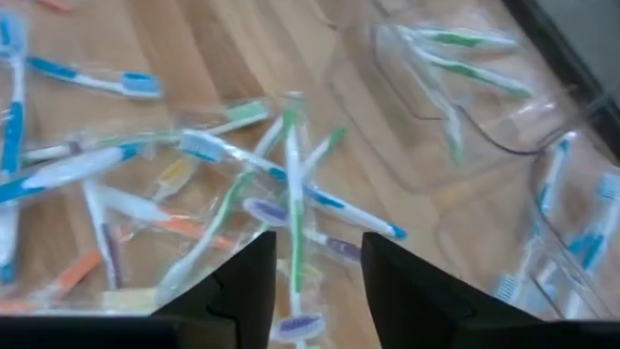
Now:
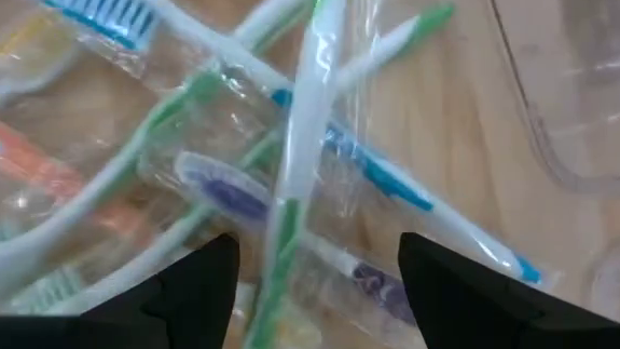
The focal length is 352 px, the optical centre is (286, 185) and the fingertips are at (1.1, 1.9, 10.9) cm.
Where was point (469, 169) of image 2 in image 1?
[365, 193]
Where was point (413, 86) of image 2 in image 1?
[333, 166]
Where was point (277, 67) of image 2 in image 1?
[276, 163]
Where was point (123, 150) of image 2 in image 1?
[221, 207]
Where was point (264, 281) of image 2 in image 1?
[293, 252]
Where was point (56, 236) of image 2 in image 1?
[201, 252]
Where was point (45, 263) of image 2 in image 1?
[198, 266]
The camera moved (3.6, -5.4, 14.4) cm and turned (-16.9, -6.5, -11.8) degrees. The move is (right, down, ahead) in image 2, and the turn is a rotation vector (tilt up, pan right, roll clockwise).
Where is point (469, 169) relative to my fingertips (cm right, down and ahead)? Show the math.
In image 1: (365, 193)
Lens distortion: small
Corrected for the turn = (365, 193) rotated by (16.9, 6.5, 11.8) degrees = (419, 108)
Disparity in y = 108 − 169 = -61 px
Pixels from centre = 108 − 185 = -77 px
Depth = (focal length × move down − pixels from centre × move ahead) ÷ disparity = (352 × (-5.4) − (-77) × 14.4) ÷ (-61) = (-1900.8 − (-1108.8)) ÷ (-61) = -792 ÷ (-61) = 13.0 cm
Right of the camera = (x − centre x) × depth ÷ focal length = (469 − 286) × 13.0 ÷ 352 = 6.8 cm
Down from the camera = (y − centre y) × depth ÷ focal length = (169 − 185) × 13.0 ÷ 352 = -0.6 cm
Offset = (right, down, depth) − fingertips = (6.8, -0.6, 13.0) − (1.1, 1.9, 10.9) = (5.7, -2.5, 2.1) cm
Between the fingers? no
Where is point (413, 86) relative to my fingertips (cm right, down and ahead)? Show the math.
In image 1: (333, 166)
Lens distortion: small, but there's too little parallax to triangulate reliably
Depth ≈ 13.0 cm
Right of the camera = (x − centre x) × depth ÷ focal length = (413 − 286) × 13.0 ÷ 352 = 4.7 cm
Down from the camera = (y − centre y) × depth ÷ focal length = (86 − 185) × 13.0 ÷ 352 = -3.7 cm
Offset = (right, down, depth) − fingertips = (4.7, -3.7, 13.0) − (1.1, 1.9, 10.9) = (3.6, -5.6, 2.1) cm
Between the fingers? no
